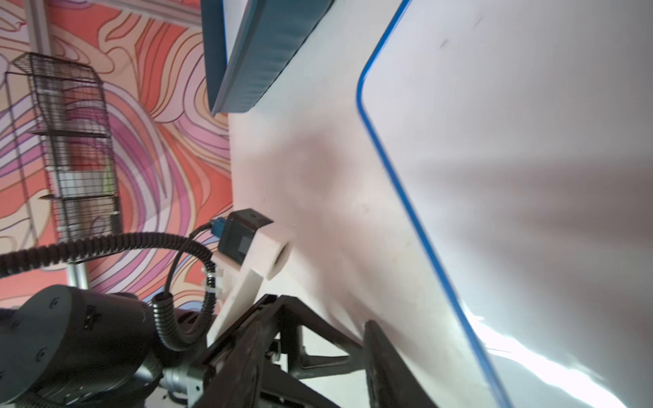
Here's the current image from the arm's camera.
In the actual world, the spot at (79, 358) is how far from the spot at (170, 60)? 66.7 centimetres.
what's the real distance the spot at (516, 197) to the spot at (401, 314) 10.0 centimetres.
how far between the spot at (406, 18) and the spot at (100, 305) 26.2 centimetres.
How far away does the spot at (79, 358) sit from the point where this was shot? 13.9 centimetres.
